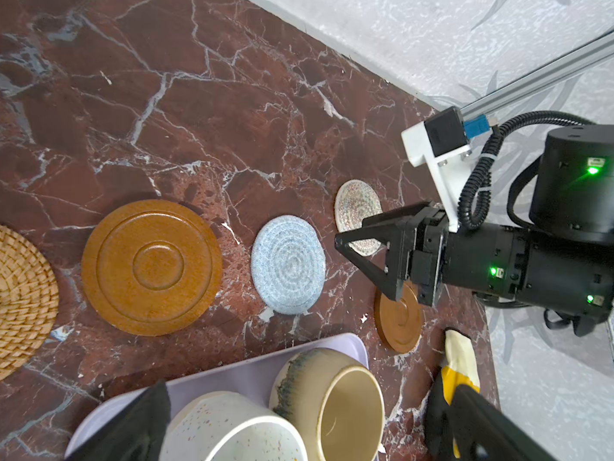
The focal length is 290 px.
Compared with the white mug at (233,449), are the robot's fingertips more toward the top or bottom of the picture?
top
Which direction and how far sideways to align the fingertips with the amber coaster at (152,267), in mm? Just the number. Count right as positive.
-133
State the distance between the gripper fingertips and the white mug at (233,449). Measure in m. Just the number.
0.229
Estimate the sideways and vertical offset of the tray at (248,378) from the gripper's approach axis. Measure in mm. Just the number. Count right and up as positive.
(-58, -162)
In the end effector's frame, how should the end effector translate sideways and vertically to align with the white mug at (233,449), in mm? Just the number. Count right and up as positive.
(-67, -197)
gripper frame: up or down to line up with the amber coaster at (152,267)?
down
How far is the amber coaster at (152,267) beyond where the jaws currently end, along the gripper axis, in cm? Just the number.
15.5
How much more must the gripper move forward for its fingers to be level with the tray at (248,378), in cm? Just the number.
14.1
